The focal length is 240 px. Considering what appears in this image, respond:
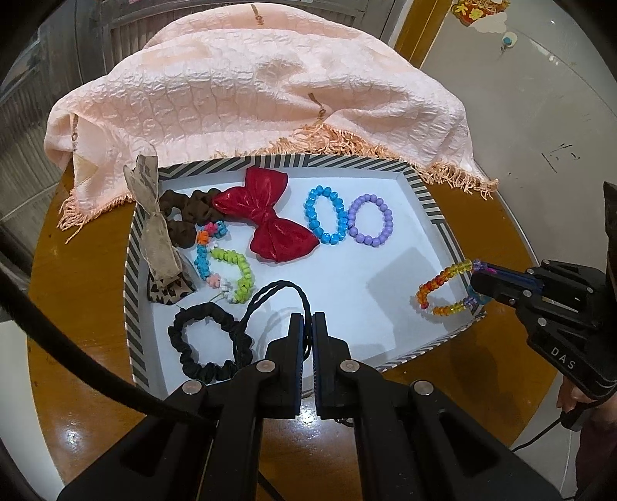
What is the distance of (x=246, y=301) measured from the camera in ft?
0.641

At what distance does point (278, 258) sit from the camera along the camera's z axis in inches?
8.19

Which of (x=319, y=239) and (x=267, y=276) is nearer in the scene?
(x=267, y=276)

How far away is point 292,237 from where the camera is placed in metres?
0.218

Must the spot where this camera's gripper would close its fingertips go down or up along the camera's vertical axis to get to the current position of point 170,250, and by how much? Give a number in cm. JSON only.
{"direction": "up", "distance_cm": 4.1}

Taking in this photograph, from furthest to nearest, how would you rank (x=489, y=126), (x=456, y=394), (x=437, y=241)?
(x=489, y=126) > (x=437, y=241) > (x=456, y=394)

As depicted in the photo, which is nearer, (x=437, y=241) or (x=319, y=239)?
(x=319, y=239)

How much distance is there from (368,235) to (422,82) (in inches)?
11.34

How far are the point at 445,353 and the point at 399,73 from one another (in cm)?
40.3

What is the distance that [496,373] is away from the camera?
0.211 meters

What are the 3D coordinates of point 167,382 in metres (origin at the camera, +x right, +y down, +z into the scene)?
(-0.114, 0.100, 0.147)

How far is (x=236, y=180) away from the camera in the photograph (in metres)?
0.246

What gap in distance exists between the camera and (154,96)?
191 mm

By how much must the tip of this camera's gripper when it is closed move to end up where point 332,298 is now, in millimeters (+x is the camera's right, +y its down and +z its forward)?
(22, 1, 84)

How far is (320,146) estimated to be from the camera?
0.309 metres

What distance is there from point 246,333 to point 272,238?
3.36 inches

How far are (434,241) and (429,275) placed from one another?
4.9cm

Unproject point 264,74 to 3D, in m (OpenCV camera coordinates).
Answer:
(-0.059, -0.245, 0.241)

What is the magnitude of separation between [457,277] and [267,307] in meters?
0.216

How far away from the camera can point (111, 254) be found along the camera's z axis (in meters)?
0.184

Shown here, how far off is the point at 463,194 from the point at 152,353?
1.657 ft

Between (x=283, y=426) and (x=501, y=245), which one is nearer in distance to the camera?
(x=283, y=426)

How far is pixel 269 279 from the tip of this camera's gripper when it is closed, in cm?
8.8

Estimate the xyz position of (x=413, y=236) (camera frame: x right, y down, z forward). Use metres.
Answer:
(0.130, -0.028, 0.274)

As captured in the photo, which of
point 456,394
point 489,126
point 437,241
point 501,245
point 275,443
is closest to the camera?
point 275,443

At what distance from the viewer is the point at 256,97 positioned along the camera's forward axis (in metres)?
0.252

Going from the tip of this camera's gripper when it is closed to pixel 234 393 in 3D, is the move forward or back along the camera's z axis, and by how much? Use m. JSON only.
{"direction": "back", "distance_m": 0.070}
